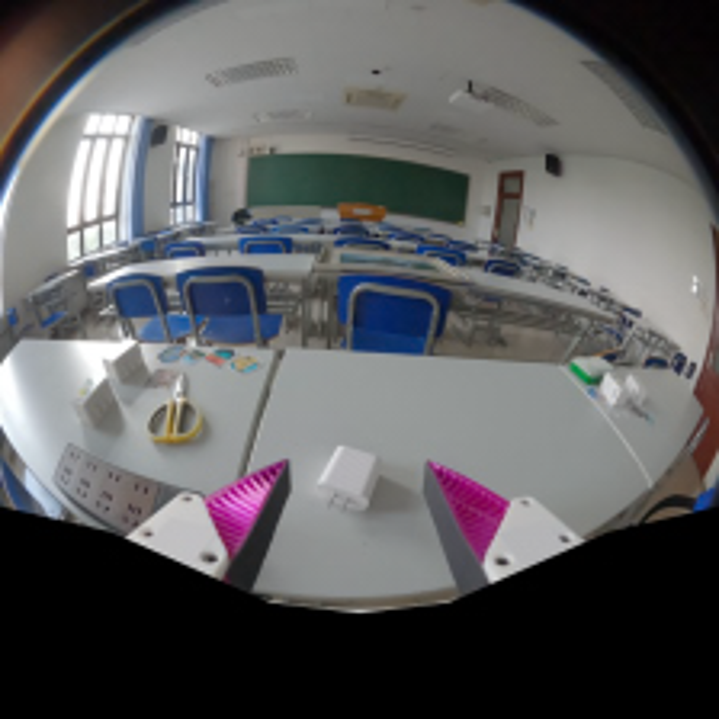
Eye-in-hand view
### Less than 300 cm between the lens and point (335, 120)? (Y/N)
N

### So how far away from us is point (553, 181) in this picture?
354.4 cm

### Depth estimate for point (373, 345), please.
103.4 cm

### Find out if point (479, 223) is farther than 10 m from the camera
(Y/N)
N

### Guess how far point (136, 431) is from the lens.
26.6 cm

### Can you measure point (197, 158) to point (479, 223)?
761.4 cm

